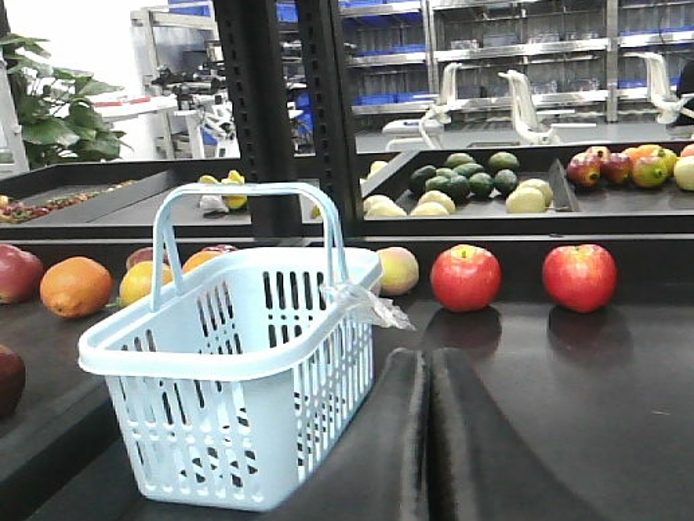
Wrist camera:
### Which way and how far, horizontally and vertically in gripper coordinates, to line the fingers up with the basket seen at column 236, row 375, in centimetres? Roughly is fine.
Left by 13 centimetres, down by 20 centimetres

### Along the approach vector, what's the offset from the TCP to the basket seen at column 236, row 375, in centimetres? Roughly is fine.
About 31 centimetres

